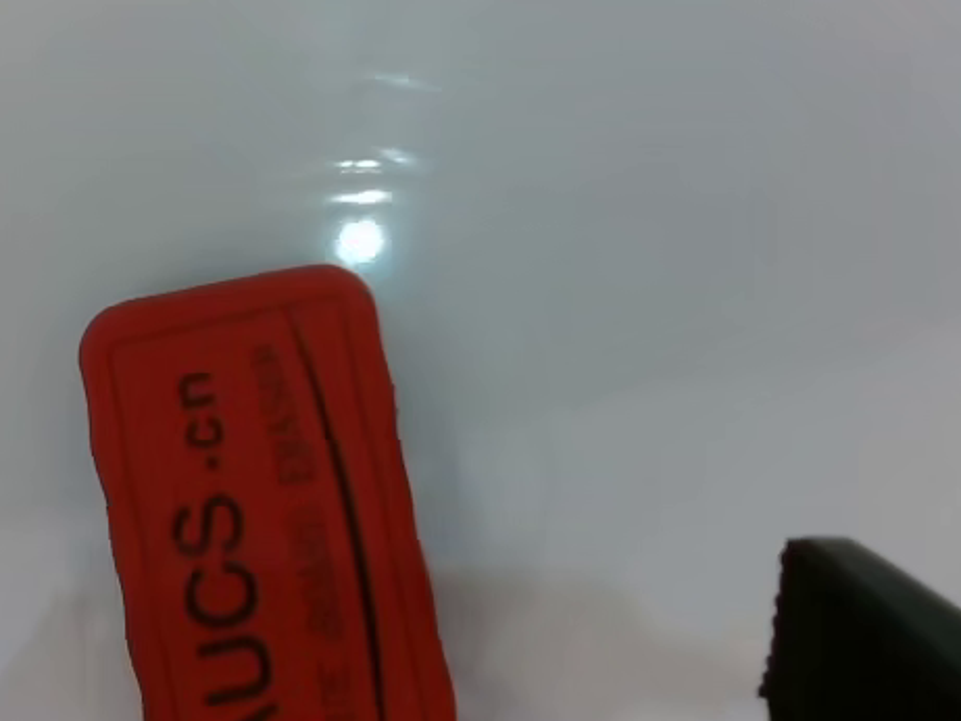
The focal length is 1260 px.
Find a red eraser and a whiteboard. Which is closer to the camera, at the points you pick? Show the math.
Red eraser: pixel (280, 617), depth ≈ 22.5 cm
Whiteboard: pixel (609, 63), depth ≈ 25.2 cm
Depths: 22.5 < 25.2
Closer to the camera: red eraser
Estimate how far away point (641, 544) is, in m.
0.246
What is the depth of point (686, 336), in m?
0.249
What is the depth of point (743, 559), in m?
0.247
